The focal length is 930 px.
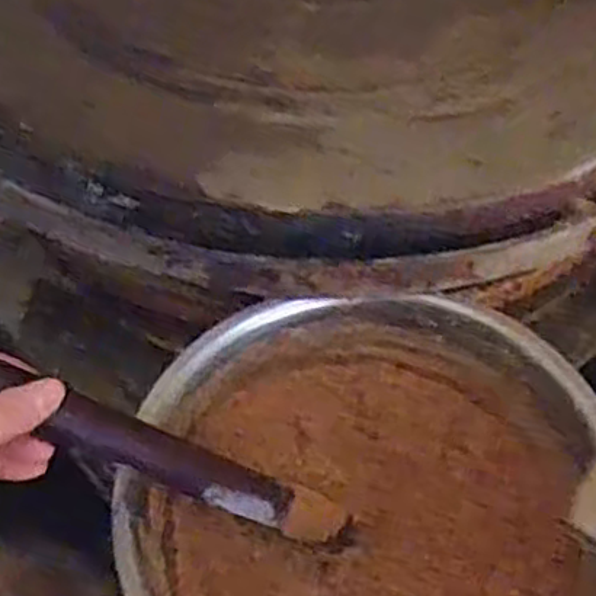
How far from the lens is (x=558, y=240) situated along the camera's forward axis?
57.0 cm

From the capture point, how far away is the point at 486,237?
552 mm

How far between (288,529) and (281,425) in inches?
3.37

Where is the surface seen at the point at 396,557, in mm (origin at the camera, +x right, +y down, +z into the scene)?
(59, 155, 542)

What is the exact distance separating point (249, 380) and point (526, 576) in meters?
0.201

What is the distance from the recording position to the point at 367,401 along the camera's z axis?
593 millimetres

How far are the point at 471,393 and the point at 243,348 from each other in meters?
0.146

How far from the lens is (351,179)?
0.546m

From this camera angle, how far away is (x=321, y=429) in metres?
0.585

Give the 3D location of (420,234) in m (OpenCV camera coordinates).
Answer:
(0.073, -0.036, 0.547)

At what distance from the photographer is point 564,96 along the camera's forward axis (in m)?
0.604

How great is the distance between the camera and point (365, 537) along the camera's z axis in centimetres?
55.2

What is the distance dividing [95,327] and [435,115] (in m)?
0.288

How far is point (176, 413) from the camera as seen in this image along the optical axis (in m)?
0.530

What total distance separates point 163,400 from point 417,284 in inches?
6.43

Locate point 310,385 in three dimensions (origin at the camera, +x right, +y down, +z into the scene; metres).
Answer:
(0.008, 0.056, 0.584)

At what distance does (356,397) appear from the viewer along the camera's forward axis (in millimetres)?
591
